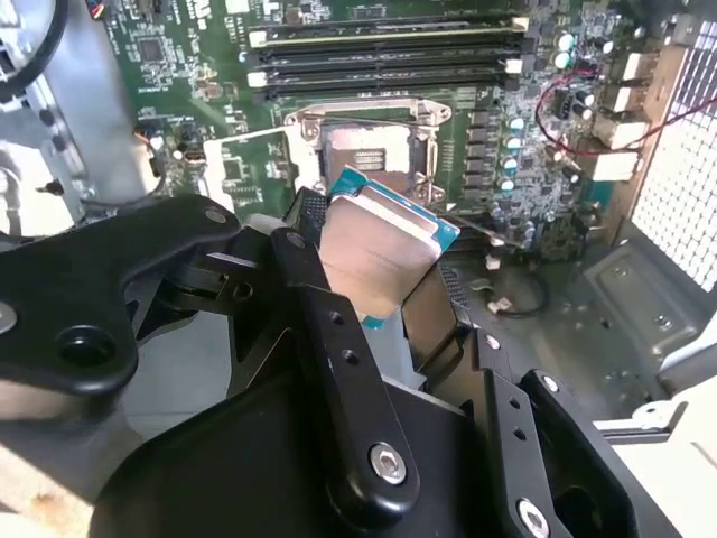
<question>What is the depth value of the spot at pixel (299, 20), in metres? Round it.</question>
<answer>0.24 metres</answer>
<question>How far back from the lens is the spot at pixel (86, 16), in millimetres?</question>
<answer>251 millimetres</answer>
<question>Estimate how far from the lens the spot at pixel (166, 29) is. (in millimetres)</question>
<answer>243 millimetres</answer>
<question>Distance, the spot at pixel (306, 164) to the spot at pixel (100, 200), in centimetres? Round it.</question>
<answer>16 centimetres</answer>
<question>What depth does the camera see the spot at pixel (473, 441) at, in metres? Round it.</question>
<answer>0.09 metres</answer>
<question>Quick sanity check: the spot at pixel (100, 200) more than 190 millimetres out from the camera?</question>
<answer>Yep</answer>
